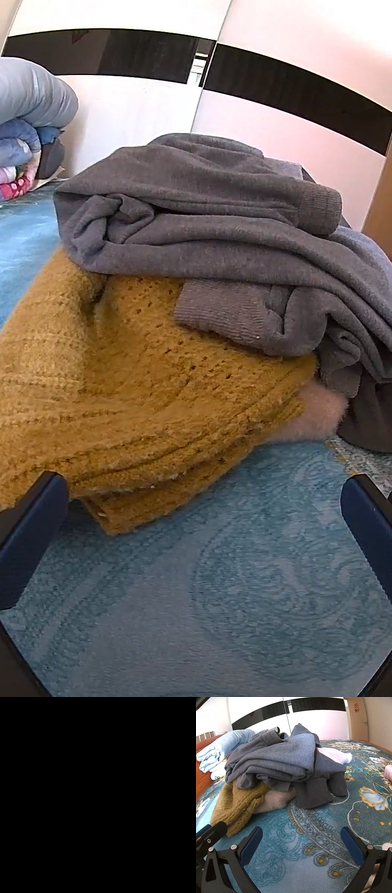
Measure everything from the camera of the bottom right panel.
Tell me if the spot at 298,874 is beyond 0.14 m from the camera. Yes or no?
No.
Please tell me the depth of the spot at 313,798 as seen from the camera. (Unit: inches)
The camera is 6.7 in from the spot at 313,798.
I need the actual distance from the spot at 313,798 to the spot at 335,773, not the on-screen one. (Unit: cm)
Estimated: 7.1 cm.
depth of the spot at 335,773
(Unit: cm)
The camera is 17.4 cm from the spot at 335,773.
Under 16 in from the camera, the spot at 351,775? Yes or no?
Yes.
